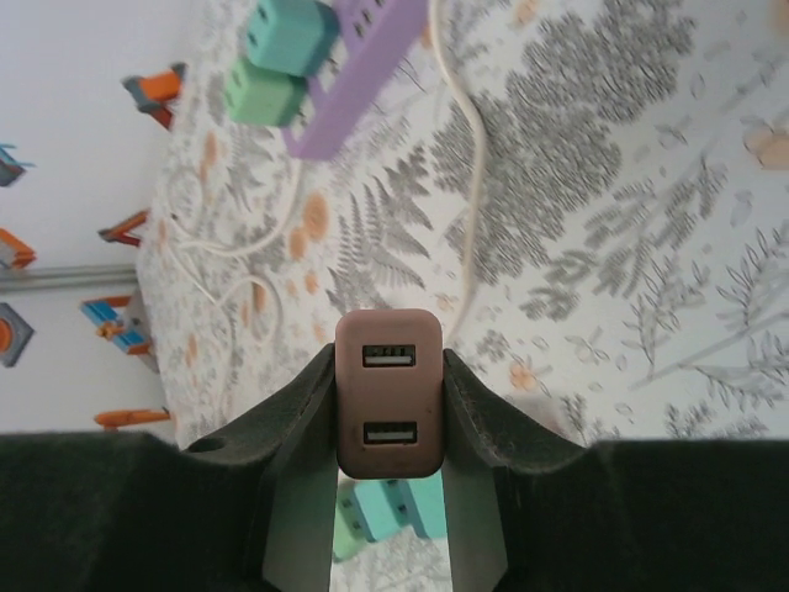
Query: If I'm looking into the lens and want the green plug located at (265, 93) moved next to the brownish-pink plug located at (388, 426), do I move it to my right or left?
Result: Left
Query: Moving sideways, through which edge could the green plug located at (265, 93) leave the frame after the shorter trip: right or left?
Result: Left
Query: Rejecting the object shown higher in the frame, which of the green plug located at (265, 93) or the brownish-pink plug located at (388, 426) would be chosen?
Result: The brownish-pink plug
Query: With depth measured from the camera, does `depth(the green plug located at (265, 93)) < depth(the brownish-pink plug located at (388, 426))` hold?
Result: No
